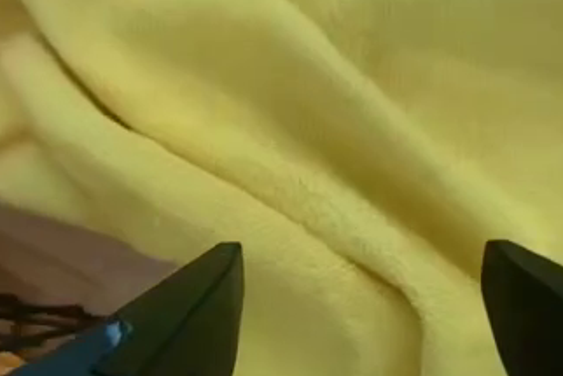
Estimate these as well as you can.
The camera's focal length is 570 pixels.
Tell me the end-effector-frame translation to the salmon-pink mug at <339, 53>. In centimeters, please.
not in view
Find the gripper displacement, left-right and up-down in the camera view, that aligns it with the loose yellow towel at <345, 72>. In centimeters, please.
left 0.4 centimeters, up 2.3 centimeters
